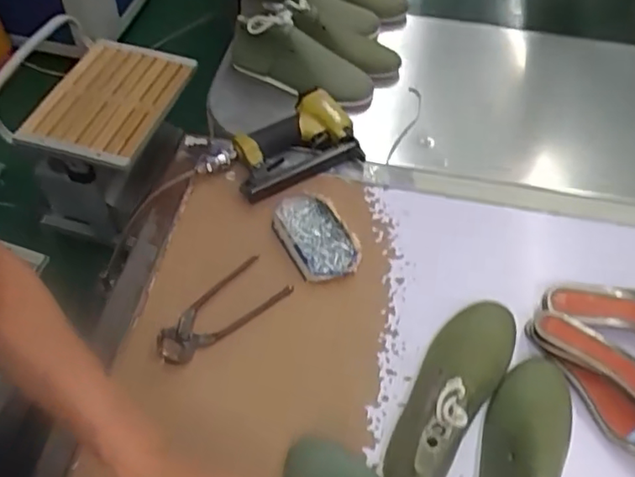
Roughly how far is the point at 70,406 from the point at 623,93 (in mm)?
965

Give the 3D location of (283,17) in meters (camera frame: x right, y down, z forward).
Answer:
(-0.054, -0.353, 0.945)

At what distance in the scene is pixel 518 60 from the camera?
1042 mm

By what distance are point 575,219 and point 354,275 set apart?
0.332m

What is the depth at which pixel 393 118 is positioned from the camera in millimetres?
1012

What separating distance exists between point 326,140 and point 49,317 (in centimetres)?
51.7

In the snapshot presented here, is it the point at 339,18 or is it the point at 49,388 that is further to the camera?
the point at 339,18

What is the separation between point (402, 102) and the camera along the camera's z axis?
3.307ft

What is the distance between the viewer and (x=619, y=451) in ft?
2.025

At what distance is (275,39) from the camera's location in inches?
37.77

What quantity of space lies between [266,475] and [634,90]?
863 millimetres

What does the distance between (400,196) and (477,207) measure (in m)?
0.108

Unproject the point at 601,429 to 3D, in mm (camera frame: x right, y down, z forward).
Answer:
(303, 203, 630)

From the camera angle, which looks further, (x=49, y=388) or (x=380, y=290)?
(x=380, y=290)

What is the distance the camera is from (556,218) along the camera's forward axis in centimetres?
82.8

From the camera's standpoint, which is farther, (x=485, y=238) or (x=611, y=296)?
(x=485, y=238)

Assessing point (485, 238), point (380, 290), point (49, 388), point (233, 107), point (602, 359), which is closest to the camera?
point (49, 388)

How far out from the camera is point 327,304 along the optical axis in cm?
72.6

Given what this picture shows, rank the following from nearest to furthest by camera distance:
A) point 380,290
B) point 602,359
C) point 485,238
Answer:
point 602,359
point 380,290
point 485,238

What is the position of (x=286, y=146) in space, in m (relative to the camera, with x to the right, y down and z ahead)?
(-0.046, -0.139, 0.891)

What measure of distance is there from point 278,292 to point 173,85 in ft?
2.933

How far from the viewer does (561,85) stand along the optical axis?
3.349 feet

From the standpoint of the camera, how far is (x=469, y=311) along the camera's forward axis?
28.01 inches
